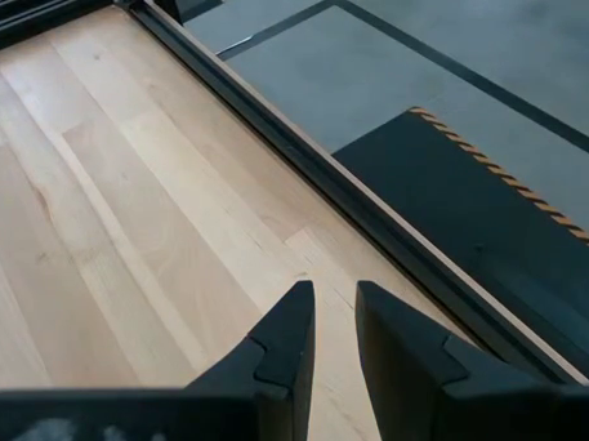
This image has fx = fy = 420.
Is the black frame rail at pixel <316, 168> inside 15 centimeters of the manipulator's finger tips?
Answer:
no
